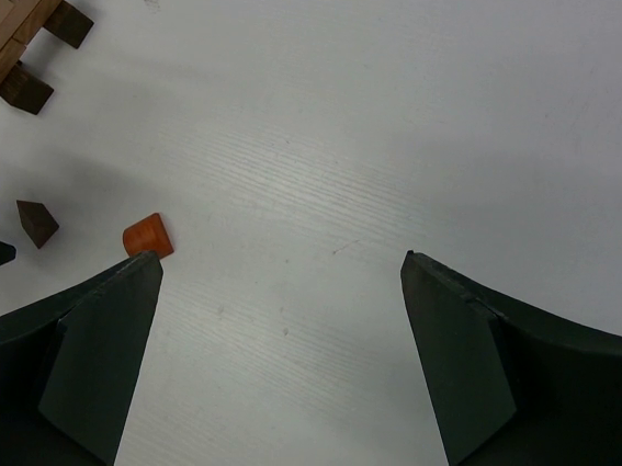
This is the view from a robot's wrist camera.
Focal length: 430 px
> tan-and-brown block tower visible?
yes
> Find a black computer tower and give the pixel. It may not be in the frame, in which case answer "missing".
missing
